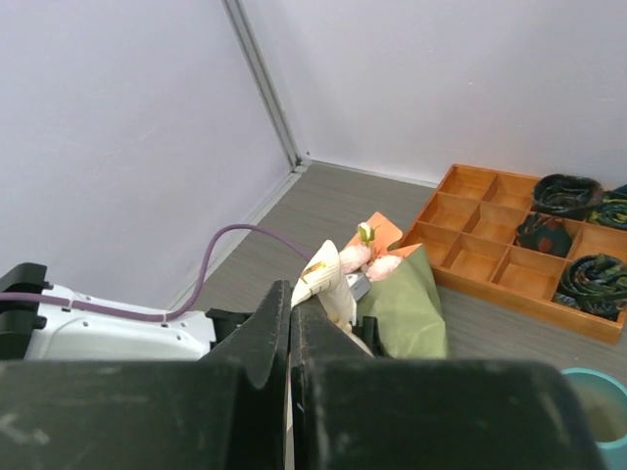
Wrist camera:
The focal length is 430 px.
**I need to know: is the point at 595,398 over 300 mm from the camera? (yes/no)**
yes

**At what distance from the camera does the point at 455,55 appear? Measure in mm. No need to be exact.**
around 710 mm

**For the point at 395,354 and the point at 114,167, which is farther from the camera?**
the point at 114,167

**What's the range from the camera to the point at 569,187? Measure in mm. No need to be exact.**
around 720 mm

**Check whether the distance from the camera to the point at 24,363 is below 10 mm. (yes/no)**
no

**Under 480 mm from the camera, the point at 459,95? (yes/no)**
no

